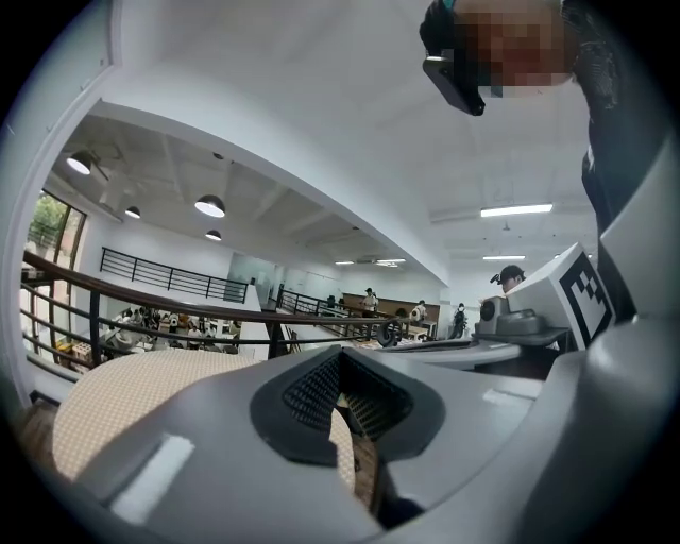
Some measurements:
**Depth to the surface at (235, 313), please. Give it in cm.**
102.4

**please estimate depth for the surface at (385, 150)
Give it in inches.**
96.6

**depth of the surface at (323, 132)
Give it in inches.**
62.7

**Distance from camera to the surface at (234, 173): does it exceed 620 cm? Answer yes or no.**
no

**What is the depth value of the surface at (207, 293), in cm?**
530.7

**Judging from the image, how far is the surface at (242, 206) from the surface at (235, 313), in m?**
5.563

